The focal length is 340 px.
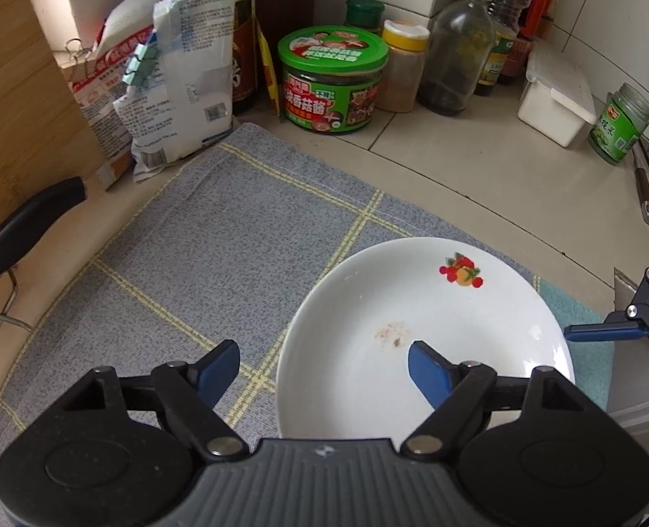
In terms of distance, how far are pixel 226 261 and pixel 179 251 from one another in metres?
0.039

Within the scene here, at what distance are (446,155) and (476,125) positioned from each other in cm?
9.0

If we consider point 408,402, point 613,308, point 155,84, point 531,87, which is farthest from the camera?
point 531,87

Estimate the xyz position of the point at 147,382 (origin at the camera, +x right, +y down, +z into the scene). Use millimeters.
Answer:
(-56, 38, 93)

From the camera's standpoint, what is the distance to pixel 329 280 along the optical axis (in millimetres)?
183

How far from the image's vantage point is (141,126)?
23.2cm

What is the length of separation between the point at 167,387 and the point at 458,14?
382 millimetres

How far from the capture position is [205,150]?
11.41 inches

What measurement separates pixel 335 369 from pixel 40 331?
22.5 centimetres

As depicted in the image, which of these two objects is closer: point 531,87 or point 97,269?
point 97,269

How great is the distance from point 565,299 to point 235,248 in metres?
0.281

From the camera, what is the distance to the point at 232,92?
295mm

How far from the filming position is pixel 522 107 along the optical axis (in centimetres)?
36.8

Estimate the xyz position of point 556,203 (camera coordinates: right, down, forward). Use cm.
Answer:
(25.6, -6.7, 30.8)

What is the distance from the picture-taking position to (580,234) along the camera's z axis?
29.0 cm

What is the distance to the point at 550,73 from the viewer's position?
1.092ft

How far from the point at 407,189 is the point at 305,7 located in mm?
248

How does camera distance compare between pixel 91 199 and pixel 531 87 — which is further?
pixel 531 87

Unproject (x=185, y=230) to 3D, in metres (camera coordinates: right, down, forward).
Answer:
(-0.108, -0.026, 0.248)

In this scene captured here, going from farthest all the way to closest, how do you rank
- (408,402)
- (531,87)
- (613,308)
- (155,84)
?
1. (531,87)
2. (613,308)
3. (155,84)
4. (408,402)

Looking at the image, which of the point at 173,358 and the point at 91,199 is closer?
the point at 173,358

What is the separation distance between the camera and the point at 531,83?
33.3 cm

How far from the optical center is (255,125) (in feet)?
0.935
